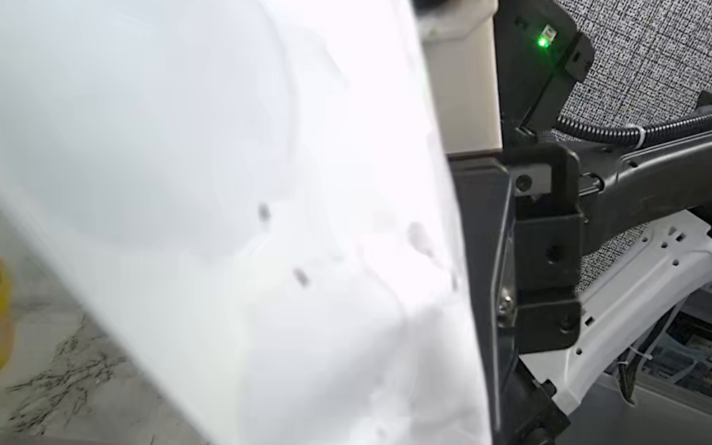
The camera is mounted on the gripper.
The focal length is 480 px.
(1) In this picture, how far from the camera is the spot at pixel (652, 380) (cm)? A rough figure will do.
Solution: ~73 centimeters
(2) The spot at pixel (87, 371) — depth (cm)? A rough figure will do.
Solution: ~47 centimeters
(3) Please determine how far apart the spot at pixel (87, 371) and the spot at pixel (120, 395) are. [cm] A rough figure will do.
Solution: ~4 centimeters
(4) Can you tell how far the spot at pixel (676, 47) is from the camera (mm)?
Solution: ~547 millimeters
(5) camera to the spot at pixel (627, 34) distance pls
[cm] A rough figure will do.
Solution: ~56 centimeters
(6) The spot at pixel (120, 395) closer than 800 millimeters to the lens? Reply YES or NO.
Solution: YES
